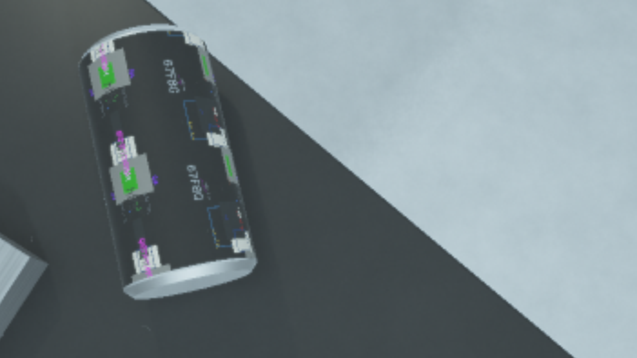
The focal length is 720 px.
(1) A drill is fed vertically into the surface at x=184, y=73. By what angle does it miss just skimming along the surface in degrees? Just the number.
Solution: 52
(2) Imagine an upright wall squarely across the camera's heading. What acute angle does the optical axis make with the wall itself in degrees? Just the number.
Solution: 13
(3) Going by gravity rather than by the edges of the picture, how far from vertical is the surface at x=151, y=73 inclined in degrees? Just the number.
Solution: 81
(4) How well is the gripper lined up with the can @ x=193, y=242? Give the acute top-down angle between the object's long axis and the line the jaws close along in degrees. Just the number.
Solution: 76
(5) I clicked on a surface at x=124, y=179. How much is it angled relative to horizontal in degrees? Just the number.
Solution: 33
